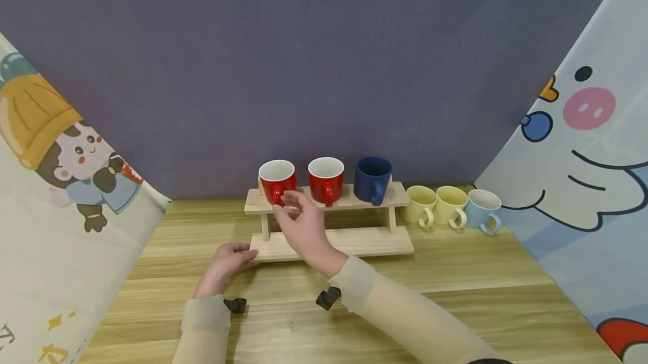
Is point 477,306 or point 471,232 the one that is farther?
point 471,232

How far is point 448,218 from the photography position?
0.66 m

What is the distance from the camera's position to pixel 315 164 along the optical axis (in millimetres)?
524

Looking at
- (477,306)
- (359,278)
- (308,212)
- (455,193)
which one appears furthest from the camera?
(455,193)

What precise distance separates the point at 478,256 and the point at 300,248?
0.48 m

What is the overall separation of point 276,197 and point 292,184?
0.07 m

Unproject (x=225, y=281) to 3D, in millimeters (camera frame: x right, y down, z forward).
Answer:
(-190, 220, 468)

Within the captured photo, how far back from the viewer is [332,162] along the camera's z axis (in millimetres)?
527

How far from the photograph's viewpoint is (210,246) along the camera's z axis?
0.64 meters

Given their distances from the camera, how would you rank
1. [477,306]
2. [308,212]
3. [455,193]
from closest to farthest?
1. [308,212]
2. [477,306]
3. [455,193]

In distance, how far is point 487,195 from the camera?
2.059 ft

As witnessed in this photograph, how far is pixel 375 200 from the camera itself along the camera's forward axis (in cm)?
51.3

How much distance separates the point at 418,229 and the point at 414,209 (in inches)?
3.11

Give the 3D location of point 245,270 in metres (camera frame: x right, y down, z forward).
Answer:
(-0.187, 0.241, 0.580)

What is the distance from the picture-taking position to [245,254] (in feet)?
1.70

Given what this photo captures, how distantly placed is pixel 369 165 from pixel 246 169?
0.33m

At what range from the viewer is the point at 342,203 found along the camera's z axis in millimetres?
556

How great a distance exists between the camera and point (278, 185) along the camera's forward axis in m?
0.50

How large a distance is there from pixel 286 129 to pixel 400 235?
1.300ft

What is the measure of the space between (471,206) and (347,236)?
1.131ft

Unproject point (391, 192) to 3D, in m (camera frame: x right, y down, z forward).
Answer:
(0.172, 0.030, 0.583)

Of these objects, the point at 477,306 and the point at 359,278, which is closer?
the point at 359,278
